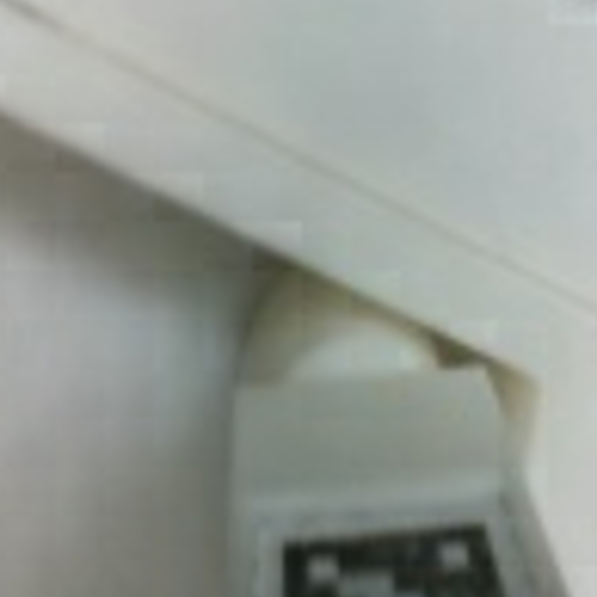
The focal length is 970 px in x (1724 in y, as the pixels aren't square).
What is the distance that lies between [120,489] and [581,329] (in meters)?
0.07

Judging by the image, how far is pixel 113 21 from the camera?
110mm

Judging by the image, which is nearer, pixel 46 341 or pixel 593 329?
pixel 593 329

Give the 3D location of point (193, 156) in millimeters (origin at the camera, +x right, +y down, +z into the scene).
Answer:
(-12, -9, 112)

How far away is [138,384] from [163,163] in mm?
35

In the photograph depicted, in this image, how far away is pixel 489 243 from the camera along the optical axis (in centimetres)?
11.5

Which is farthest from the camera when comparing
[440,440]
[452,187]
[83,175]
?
[83,175]

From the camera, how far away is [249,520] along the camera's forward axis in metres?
0.09

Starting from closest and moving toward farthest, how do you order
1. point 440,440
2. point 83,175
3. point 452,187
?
point 440,440 < point 452,187 < point 83,175

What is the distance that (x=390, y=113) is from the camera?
11.3 centimetres

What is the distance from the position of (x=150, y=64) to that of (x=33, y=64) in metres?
0.01

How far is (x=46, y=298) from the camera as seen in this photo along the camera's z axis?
5.51 inches

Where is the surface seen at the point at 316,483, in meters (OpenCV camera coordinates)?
(0.002, 0.010, 0.089)

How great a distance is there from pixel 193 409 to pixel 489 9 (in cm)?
5.6

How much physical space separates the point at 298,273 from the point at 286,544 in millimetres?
53

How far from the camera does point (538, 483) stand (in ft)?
0.39

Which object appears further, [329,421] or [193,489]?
[193,489]

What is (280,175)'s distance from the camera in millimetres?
113

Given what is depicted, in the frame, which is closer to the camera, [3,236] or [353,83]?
[353,83]

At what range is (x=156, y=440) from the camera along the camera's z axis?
5.64 inches

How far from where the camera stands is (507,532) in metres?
0.08

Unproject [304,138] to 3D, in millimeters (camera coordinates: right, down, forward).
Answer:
(1, -10, 113)
